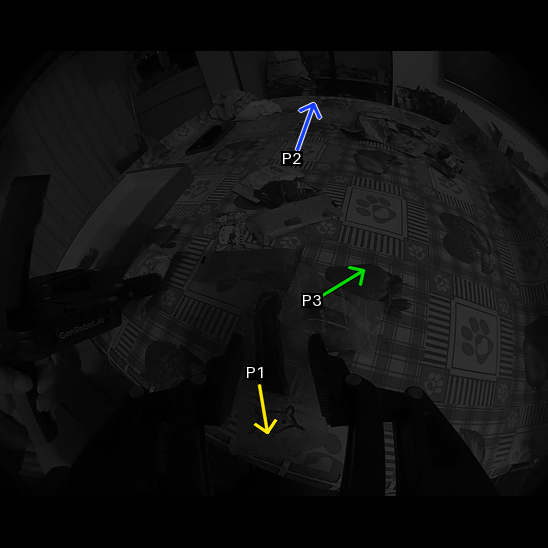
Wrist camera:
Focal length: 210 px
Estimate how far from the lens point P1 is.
approximately 4.8in
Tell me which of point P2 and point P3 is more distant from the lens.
point P2
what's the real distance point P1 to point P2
approximately 28.3in
